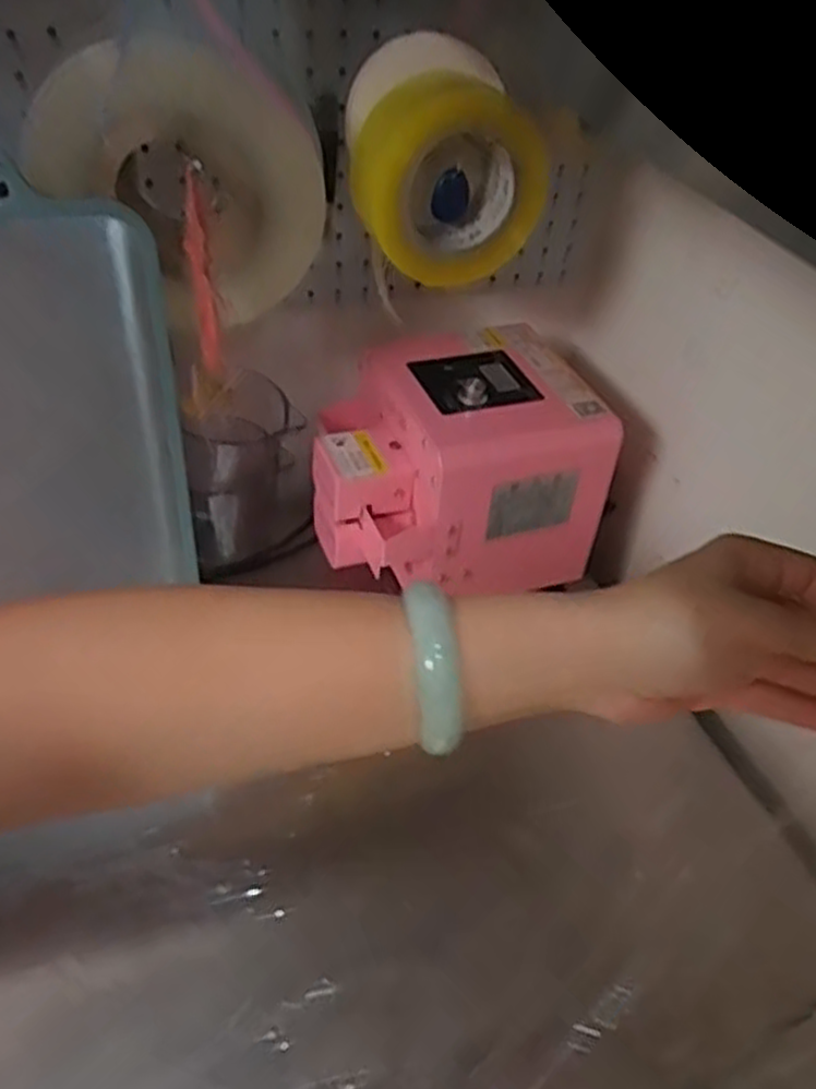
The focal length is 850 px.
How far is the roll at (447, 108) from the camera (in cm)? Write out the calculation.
Opposite edges: (444, 34), (444, 288)
Actual span ≈ 17.0 cm
Span in pixels = 288 - 34 = 254 px
Distance from the camera = focal length * actual span / span in pixels = 850 * 17.0 / 254 = 56.9 cm
